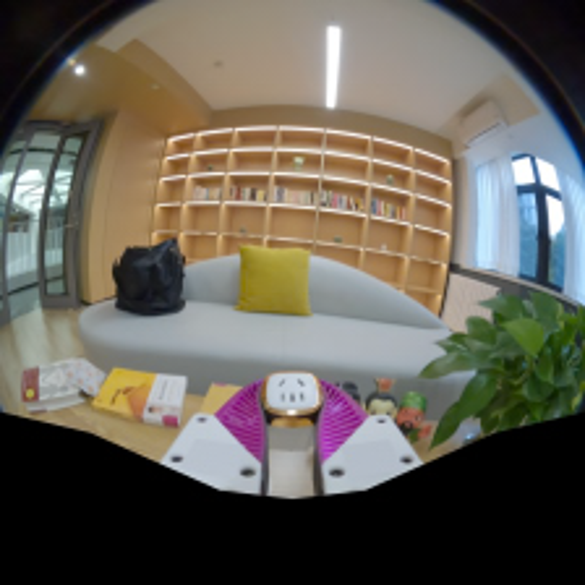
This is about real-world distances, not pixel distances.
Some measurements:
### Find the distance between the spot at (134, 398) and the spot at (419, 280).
About 3.111 metres apart.

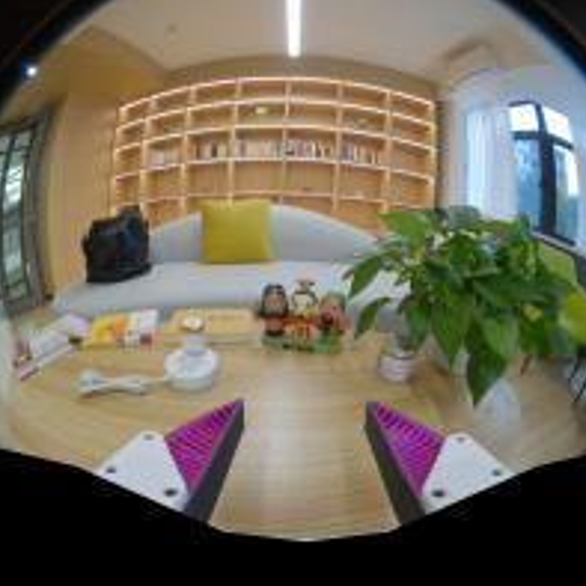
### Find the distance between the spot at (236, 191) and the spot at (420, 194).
About 2.154 metres apart.

